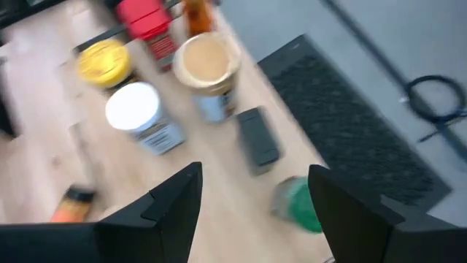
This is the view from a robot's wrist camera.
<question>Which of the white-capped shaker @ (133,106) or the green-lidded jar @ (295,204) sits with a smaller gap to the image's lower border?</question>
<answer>the green-lidded jar</answer>
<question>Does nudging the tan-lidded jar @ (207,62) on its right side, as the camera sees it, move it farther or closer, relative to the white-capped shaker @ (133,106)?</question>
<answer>closer</answer>
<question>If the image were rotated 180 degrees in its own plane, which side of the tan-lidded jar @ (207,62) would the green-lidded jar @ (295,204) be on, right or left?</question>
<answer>left</answer>
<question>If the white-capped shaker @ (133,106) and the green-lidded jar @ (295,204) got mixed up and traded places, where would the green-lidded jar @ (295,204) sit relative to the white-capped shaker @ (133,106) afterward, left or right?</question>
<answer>left</answer>
